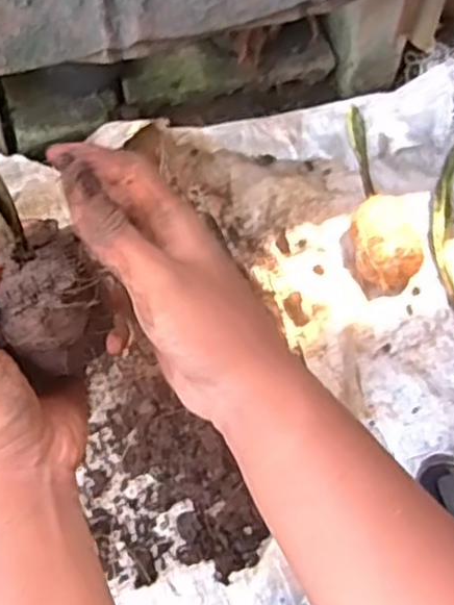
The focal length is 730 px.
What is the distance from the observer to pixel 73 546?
1.145ft

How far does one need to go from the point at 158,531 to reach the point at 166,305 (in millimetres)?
473

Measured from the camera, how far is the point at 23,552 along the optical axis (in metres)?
0.334

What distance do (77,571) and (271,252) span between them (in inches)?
23.09

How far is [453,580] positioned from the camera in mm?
318

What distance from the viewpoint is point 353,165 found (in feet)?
3.097

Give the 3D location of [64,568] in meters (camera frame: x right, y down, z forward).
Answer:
(-0.078, 0.126, 0.340)

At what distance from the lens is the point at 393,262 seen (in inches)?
32.72

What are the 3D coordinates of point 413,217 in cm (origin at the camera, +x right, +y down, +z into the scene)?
(21.8, -10.2, 89.5)

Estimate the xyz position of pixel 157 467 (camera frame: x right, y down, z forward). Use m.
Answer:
(-0.074, 0.171, 0.757)

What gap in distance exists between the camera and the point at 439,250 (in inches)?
35.50

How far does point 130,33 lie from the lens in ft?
2.231

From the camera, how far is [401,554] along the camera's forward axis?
32.2 centimetres

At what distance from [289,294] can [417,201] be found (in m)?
0.195

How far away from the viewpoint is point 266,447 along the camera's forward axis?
1.109ft
